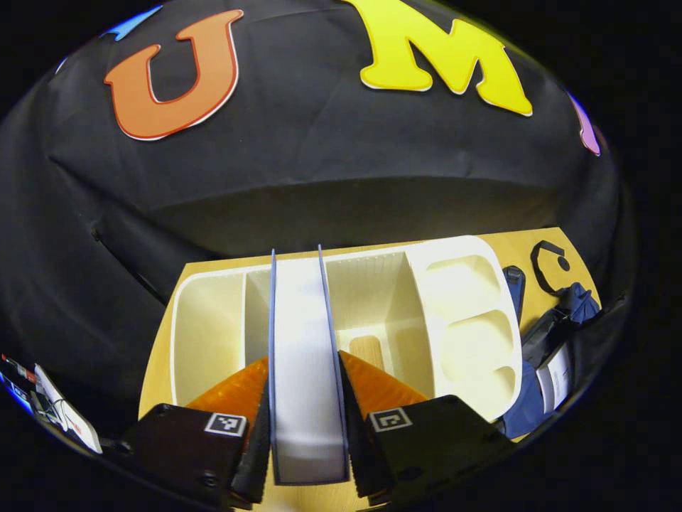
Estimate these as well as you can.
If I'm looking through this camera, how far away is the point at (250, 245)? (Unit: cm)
44.4 cm.
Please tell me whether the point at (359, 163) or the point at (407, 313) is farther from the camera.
The point at (359, 163).
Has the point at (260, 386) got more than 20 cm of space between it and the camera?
No.
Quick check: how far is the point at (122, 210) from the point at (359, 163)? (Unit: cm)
54.3 cm.
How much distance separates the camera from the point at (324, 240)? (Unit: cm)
44.9 cm.
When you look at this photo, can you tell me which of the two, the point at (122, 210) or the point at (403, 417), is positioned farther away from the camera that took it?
The point at (122, 210).
